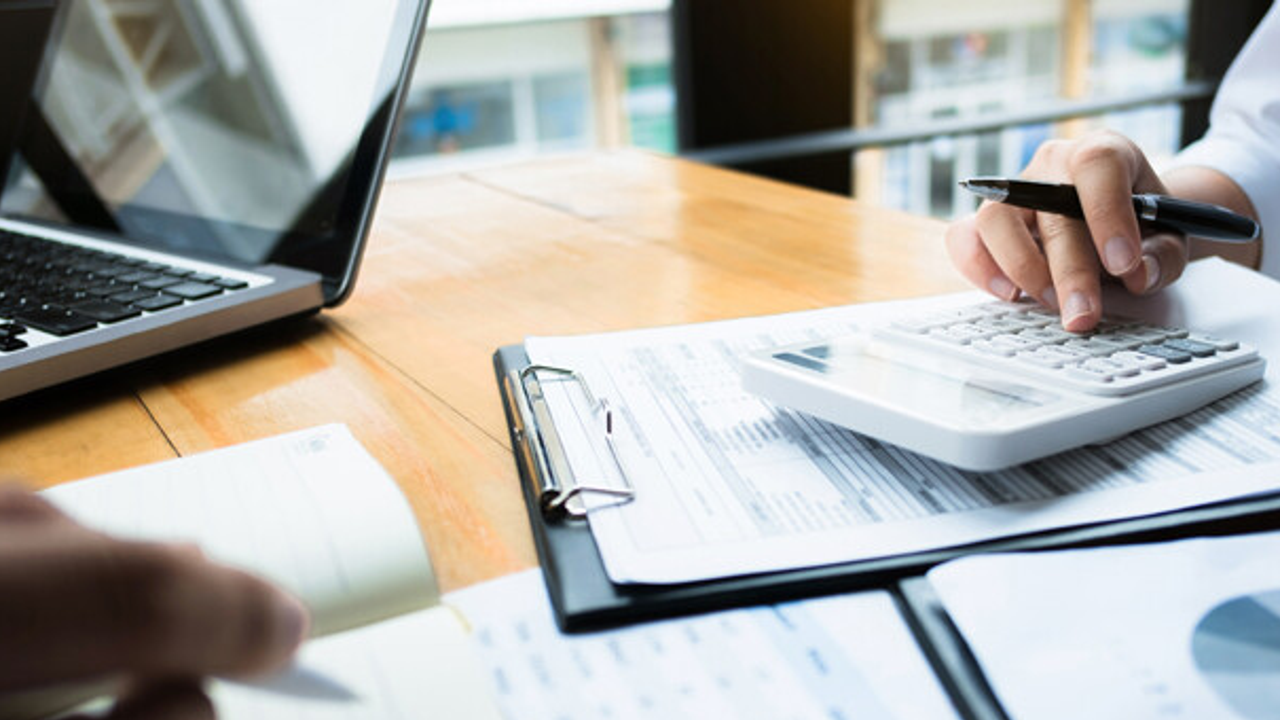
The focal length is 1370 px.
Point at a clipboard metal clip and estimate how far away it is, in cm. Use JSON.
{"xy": [551, 445], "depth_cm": 47.5}
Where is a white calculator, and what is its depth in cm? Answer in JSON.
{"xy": [1001, 380], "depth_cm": 48.7}
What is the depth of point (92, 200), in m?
0.80
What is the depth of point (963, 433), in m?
0.43
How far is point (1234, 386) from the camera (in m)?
0.52
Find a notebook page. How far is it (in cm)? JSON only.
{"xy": [278, 522], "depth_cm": 42.0}
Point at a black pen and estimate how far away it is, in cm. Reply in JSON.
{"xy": [1141, 204], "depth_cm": 59.8}
